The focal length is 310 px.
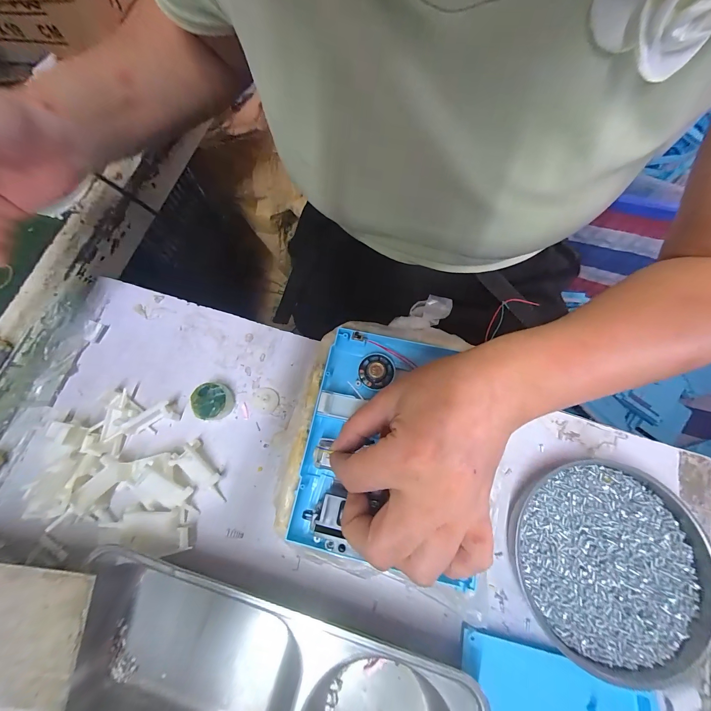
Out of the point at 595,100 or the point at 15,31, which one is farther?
the point at 15,31

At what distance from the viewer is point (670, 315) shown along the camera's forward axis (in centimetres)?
19.6

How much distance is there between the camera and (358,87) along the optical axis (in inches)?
6.78

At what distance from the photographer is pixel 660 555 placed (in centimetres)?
22.6

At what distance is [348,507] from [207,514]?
0.499 feet

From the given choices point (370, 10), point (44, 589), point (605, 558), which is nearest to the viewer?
point (370, 10)

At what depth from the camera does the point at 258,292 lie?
3.062 feet

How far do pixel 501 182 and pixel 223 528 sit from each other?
1.072 feet

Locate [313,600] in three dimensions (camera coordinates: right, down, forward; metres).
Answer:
(-0.033, 0.189, 0.237)

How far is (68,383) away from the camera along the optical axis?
11.76 inches

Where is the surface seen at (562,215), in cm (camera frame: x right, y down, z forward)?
(13.6, -9.2, 20.1)

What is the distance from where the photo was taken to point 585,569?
0.753 ft

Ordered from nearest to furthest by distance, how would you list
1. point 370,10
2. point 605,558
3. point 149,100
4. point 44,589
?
point 370,10 < point 44,589 < point 605,558 < point 149,100

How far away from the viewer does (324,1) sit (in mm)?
148

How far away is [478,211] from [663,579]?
296mm

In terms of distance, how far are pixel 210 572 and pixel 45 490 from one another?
14.3 cm

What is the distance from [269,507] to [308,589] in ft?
0.223

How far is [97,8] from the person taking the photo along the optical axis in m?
0.381

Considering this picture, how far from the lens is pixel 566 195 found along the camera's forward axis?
18.6 cm

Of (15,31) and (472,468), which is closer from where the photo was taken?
(472,468)

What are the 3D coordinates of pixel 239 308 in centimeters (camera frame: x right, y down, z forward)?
(-35.0, -14.2, 92.0)

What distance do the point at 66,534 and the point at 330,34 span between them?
15.84 inches

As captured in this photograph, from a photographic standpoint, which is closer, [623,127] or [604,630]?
[623,127]
